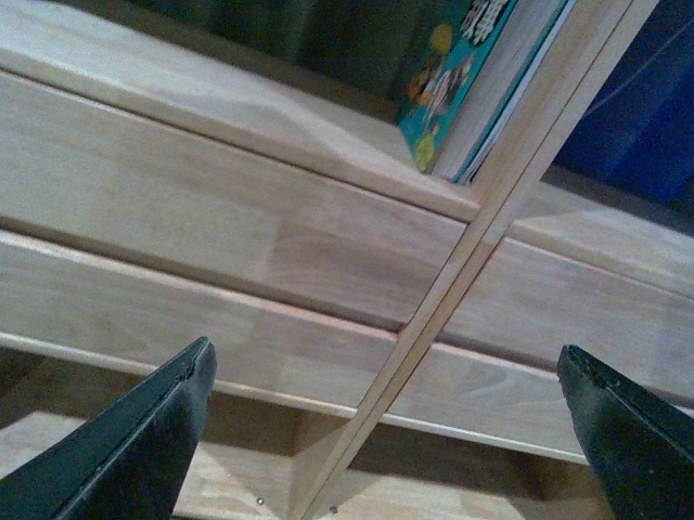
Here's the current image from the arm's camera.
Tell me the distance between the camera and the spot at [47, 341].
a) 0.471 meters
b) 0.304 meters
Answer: a
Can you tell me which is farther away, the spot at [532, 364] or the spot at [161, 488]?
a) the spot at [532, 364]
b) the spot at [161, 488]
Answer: a
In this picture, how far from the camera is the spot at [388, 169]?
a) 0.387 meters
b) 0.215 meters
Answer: a
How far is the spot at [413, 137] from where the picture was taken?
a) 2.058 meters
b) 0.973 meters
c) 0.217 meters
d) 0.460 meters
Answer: d
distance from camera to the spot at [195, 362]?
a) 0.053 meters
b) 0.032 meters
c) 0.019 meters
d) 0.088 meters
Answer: d
